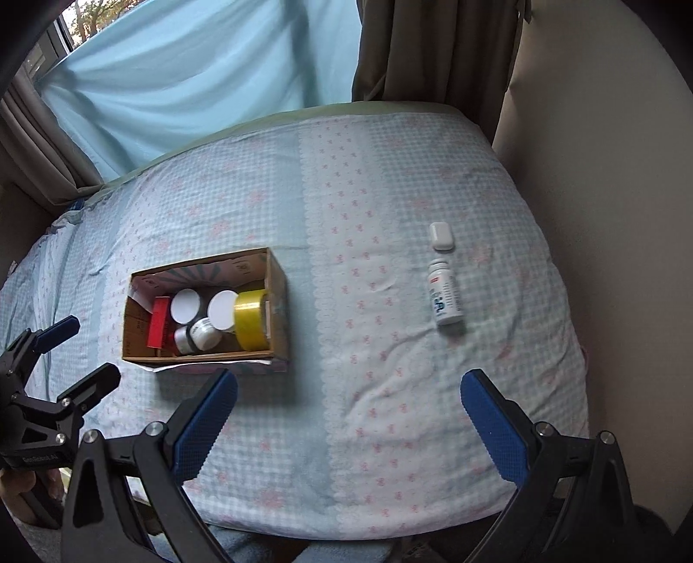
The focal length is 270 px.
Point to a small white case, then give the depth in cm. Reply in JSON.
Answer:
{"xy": [441, 236], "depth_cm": 45.5}

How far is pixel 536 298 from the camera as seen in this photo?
412 millimetres

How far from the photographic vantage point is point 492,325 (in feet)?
1.33

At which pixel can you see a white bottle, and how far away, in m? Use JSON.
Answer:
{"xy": [444, 299], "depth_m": 0.392}

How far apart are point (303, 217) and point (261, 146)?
0.29 m

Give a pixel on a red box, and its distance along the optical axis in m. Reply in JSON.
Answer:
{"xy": [158, 328], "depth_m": 0.407}

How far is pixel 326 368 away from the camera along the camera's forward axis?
41.2 cm

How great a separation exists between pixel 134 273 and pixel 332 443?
1.549ft

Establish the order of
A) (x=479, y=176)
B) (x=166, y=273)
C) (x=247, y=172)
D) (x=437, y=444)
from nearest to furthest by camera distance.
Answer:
1. (x=437, y=444)
2. (x=166, y=273)
3. (x=479, y=176)
4. (x=247, y=172)

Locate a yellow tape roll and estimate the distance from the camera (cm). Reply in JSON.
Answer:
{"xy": [250, 321], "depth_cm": 35.6}

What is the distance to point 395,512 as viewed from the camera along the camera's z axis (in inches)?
12.19

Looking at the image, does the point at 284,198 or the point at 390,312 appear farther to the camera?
the point at 284,198

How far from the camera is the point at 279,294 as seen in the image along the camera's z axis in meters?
0.41

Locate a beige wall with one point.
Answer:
[607, 173]

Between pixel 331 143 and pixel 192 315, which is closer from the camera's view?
pixel 192 315

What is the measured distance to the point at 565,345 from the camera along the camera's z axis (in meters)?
0.38

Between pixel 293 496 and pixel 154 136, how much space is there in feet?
4.22

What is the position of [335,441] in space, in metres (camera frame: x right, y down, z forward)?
(-0.018, 0.222, 0.367)

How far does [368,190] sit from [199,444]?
529 mm

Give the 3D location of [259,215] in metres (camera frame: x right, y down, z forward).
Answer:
(-0.182, -0.171, 0.516)

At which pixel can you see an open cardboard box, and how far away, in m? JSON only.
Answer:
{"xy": [277, 286], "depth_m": 0.402}

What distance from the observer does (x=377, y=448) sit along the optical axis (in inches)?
14.03

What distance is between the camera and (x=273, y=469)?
0.35m
